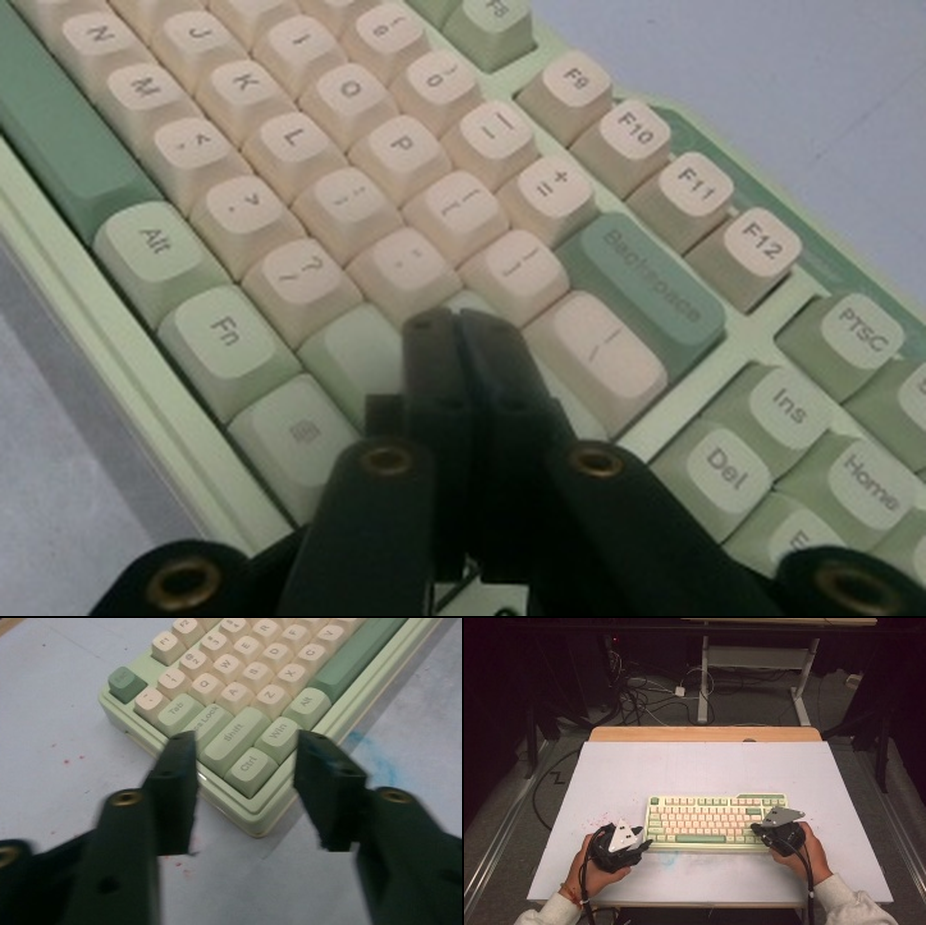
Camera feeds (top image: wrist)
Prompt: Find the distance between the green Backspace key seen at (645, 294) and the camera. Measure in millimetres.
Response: Around 127 millimetres.

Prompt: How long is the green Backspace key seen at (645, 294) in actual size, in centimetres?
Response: Around 3.6 centimetres long.

